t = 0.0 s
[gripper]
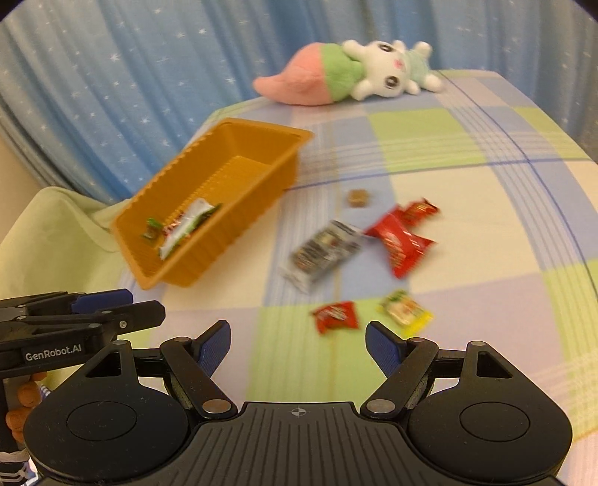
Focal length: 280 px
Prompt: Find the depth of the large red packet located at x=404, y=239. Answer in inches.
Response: Estimated at 9.6 in.

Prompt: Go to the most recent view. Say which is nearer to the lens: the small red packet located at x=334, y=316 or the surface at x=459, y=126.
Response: The small red packet located at x=334, y=316, by the look of it.

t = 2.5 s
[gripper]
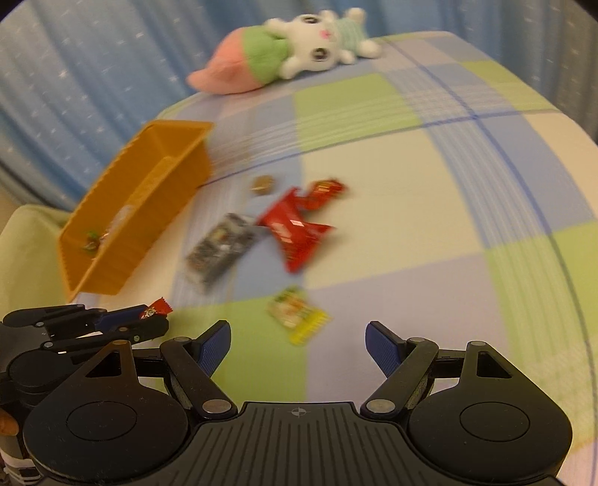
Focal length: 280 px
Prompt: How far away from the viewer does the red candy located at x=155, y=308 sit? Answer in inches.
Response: The camera is 8.8 in from the red candy located at x=155, y=308.

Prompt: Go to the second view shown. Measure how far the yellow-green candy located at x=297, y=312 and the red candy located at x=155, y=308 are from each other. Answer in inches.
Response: Around 5.0 in, point to point.

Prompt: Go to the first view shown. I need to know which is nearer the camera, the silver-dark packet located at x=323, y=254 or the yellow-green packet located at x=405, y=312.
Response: The yellow-green packet is closer to the camera.

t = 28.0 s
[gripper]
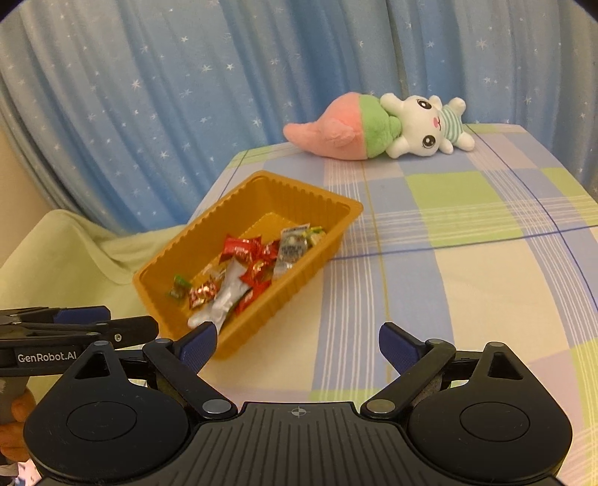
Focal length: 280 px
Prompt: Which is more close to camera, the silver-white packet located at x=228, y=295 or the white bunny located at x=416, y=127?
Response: The silver-white packet, by the look of it.

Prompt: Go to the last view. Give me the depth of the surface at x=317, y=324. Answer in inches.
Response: Roughly 12.1 in from the viewpoint.

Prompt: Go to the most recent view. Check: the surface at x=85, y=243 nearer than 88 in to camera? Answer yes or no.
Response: yes

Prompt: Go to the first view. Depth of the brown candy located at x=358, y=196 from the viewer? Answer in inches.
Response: About 12.5 in from the camera.

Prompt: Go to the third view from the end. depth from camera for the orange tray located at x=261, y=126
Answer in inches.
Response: That's 14.8 in.

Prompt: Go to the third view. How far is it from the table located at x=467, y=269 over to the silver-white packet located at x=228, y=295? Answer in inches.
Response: Roughly 11.8 in in a straight line.

